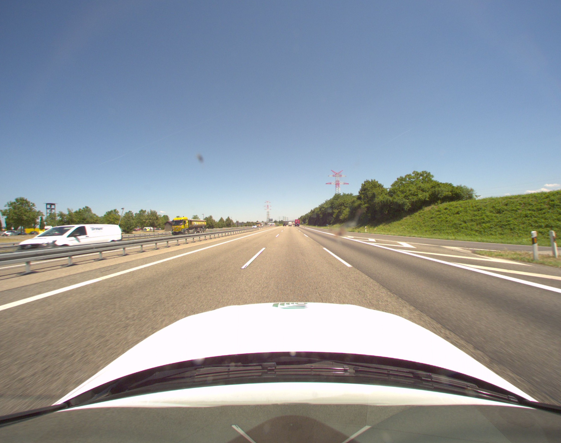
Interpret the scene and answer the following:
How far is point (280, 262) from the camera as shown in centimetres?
845

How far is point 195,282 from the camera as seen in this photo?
19.0 ft

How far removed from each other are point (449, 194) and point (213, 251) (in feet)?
111

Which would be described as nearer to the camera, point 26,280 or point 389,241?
point 26,280

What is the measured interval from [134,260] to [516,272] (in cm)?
1362

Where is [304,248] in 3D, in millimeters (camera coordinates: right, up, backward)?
(1519, -1652, -13468)

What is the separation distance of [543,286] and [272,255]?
345 inches

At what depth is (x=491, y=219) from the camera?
66.8 ft

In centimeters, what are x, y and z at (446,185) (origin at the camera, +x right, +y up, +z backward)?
(2577, 555, -3253)

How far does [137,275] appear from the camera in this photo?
670 cm

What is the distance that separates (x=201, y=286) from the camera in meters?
5.37

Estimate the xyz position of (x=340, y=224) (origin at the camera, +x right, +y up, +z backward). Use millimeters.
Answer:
(17636, -823, -62581)

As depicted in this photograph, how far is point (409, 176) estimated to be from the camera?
40874mm

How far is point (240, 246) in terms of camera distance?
15049 mm

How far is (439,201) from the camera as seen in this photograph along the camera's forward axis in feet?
102

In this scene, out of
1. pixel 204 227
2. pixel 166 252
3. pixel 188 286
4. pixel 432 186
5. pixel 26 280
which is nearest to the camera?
pixel 188 286

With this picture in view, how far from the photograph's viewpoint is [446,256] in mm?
9414

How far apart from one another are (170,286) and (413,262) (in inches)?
329

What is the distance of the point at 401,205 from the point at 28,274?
39.4 metres

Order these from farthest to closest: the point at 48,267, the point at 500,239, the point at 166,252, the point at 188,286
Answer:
the point at 500,239 > the point at 166,252 > the point at 48,267 > the point at 188,286

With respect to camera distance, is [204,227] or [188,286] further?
[204,227]

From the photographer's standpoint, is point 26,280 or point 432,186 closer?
point 26,280

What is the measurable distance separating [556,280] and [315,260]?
6685 mm
